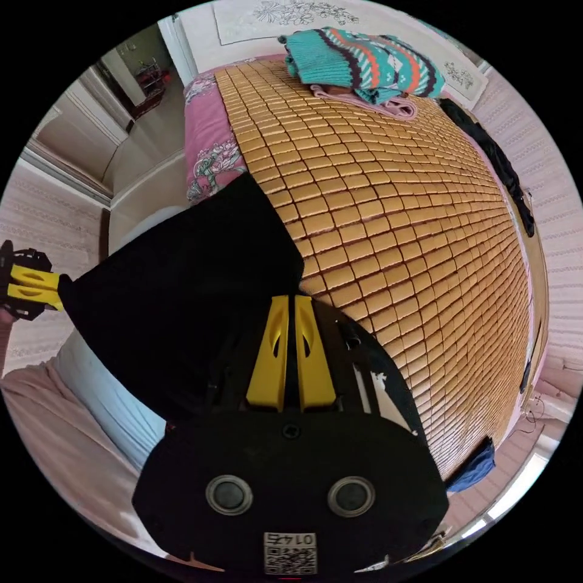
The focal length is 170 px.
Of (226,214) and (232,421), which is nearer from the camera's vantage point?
(232,421)

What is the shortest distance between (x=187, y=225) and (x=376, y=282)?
0.805 ft

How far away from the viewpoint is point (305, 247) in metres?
0.189

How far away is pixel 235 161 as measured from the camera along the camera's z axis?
188 millimetres

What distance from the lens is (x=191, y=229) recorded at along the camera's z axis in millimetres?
179

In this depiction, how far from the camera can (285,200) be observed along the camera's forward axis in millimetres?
188

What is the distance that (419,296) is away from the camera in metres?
0.194

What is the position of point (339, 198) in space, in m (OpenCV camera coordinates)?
(0.060, -0.125, 0.190)

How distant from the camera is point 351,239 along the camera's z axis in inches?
7.53

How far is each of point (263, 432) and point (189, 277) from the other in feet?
0.611

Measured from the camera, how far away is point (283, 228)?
0.184 m

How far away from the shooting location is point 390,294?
0.193 metres

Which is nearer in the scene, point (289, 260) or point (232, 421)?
point (232, 421)

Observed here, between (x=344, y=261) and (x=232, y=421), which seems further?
(x=344, y=261)

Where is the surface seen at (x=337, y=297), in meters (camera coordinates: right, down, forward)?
(0.052, 0.000, 0.191)

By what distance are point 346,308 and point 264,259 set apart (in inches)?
4.26

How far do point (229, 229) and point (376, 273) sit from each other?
18.4 cm

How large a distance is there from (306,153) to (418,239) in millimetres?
200

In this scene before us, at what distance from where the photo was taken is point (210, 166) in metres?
0.190

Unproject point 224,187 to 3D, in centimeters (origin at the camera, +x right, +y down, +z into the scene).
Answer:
(-8.8, -14.1, 18.3)

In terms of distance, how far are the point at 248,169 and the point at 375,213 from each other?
178 millimetres
